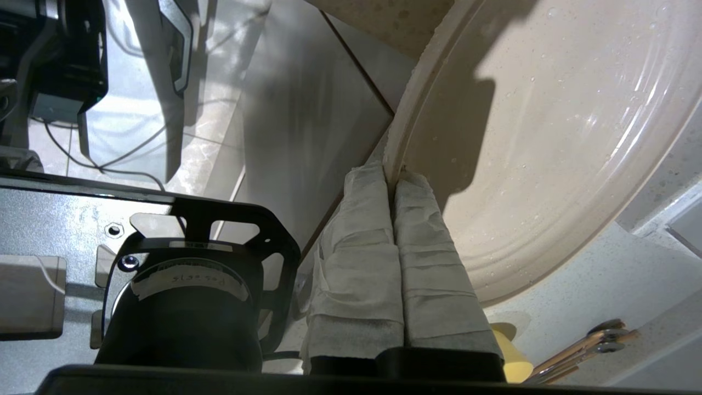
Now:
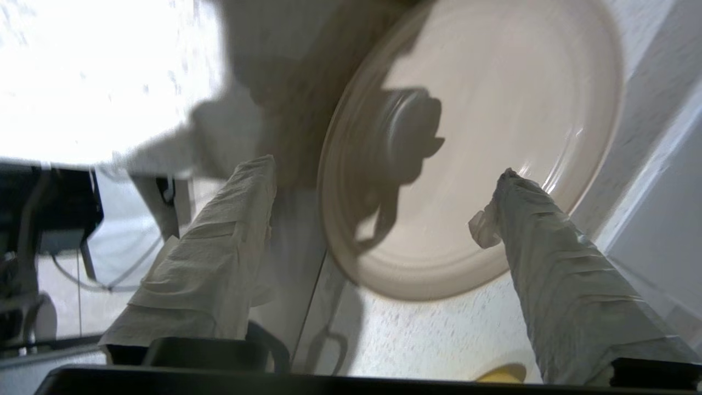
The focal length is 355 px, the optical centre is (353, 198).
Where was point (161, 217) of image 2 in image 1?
[168, 106]
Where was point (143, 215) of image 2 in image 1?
[150, 99]
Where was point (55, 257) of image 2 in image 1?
[47, 125]
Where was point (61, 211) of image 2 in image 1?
[62, 75]
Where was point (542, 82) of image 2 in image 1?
out of view
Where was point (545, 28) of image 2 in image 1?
out of view
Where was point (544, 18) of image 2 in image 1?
out of view
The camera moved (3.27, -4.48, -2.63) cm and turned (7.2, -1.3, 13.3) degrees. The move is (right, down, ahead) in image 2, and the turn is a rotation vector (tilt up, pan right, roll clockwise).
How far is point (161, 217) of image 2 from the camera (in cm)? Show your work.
Match in image 1: (168, 106)
Lens distortion: small
With the camera's turn undone = (168, 106) rotated by (-7.2, 1.3, -13.3) degrees = (170, 195)
Disparity in y = 195 - 217 = -22 px
Pixels from centre = 195 - 198 = -3 px
Depth = (focal length * move down - pixels from centre * move ahead) / disparity = (355 * (-4.48) - (-3) * (-2.63)) / (-22) = (-1590.4 - 7.89) / (-22) = -1598.29 / (-22) = 72.6 cm
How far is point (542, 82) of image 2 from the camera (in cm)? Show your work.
Match in image 1: out of view, so can't triangulate
Depth by eye ≈ 21.9 cm
